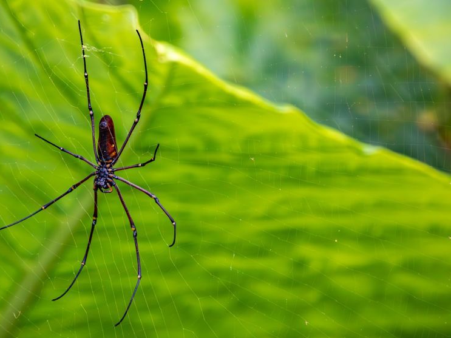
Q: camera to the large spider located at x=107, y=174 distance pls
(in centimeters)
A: It's 45.5 centimeters away.
